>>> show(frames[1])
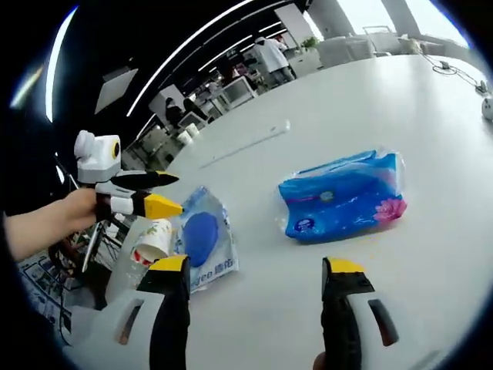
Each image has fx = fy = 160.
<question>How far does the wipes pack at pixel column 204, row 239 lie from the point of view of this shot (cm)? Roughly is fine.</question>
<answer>About 23 cm.</answer>
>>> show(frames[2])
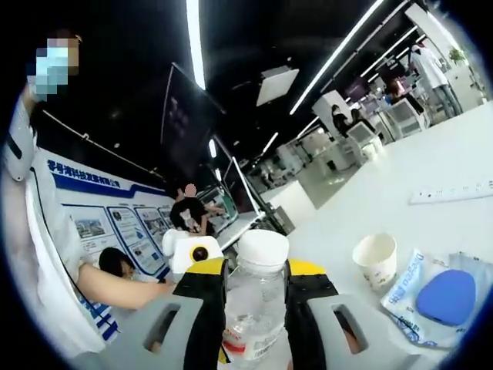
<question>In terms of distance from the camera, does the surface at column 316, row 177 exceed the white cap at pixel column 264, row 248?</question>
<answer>Yes.</answer>
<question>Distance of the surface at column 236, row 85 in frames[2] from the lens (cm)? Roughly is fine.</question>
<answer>Somewhere near 267 cm.</answer>
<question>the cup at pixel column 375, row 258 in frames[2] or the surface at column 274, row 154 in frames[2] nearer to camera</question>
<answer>The cup at pixel column 375, row 258 in frames[2] is closer to the camera.</answer>
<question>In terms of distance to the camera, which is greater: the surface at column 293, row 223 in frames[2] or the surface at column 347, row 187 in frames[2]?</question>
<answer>Farther: the surface at column 293, row 223 in frames[2]</answer>
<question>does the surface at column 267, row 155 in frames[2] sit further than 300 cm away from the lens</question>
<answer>Yes.</answer>
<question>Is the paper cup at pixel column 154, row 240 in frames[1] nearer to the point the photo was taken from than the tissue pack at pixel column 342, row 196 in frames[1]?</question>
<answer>No.</answer>
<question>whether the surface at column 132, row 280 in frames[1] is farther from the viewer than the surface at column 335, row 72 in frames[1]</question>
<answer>No.</answer>
